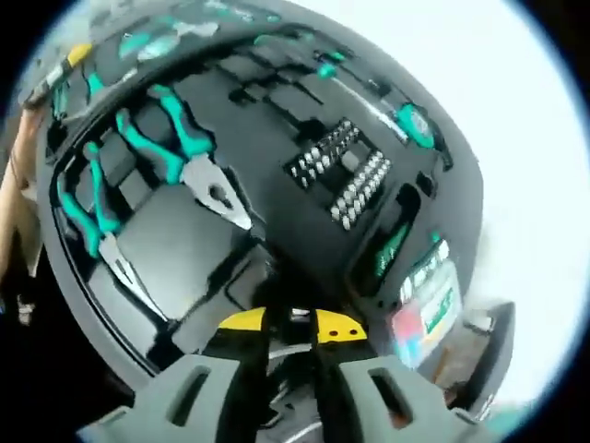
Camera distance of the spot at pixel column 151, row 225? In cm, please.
approx. 9 cm
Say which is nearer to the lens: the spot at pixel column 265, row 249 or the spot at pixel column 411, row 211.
the spot at pixel column 265, row 249
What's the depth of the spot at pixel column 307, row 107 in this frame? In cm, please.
approx. 14 cm
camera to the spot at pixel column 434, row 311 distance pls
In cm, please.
approx. 15 cm
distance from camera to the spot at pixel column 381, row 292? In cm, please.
approx. 12 cm
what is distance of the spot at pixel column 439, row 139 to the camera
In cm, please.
approx. 18 cm
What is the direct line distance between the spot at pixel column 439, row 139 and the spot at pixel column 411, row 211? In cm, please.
approx. 13 cm
